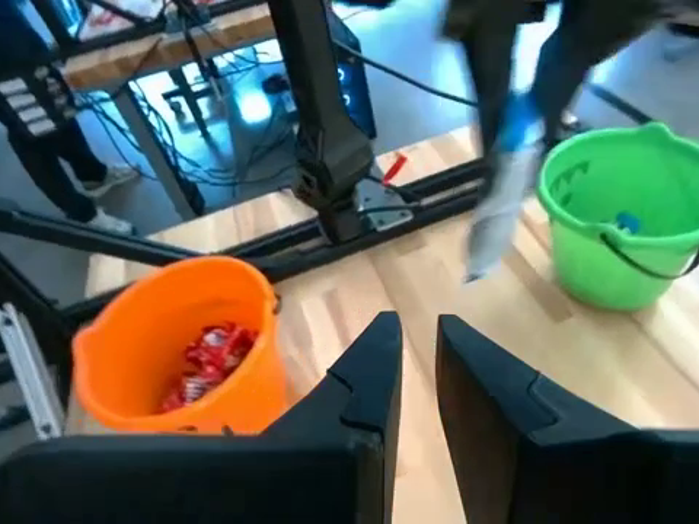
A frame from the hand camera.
Q: Which one's nearer, the point at 187,82 or the point at 38,361? Tell me briefly.
A: The point at 38,361 is closer.
Q: distance camera the point at 478,296
[meters] Round it. Tell me briefly.
A: The depth is 0.52 m.
Q: please estimate depth for the point at 243,117
[meters] Round it. Tell me briefly.
A: It's 2.63 m away.
Q: Tell me whether the point at 281,147 is closer to the camera than the point at 508,255. Yes or no?
A: no
Q: What's the z-distance of the point at 197,363 from the camera (meters)? Round it. Tell me briefly.
A: 0.48 m or so.
